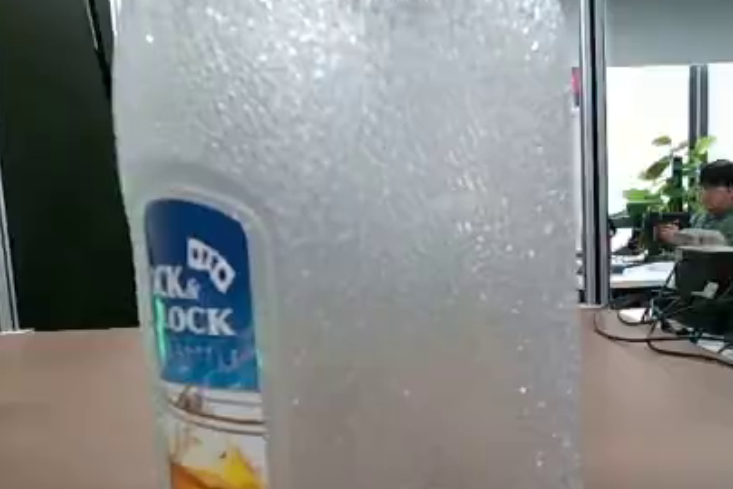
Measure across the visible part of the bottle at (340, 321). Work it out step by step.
Actual span ≈ 7.8 cm
Endpoints: (146, 331), (575, 310)
Span in pixels = √((575 - 146)² + (331 - 310)²) = 430 px
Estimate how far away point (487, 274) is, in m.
0.12
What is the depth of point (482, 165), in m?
0.11
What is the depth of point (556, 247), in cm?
12.5
